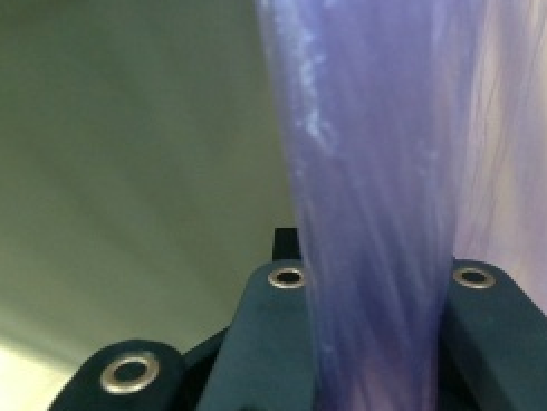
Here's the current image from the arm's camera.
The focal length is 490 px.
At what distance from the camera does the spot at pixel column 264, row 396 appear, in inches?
Approx. 2.2 inches.
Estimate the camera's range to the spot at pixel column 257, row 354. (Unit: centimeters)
Approx. 6.2 centimeters.
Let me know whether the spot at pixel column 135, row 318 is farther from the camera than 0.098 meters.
Yes.
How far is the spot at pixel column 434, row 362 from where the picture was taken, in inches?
Approx. 3.0 inches.
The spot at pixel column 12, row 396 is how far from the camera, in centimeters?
Approx. 22.8 centimeters.
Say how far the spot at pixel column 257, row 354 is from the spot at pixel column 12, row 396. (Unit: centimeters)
Approx. 21.2 centimeters.
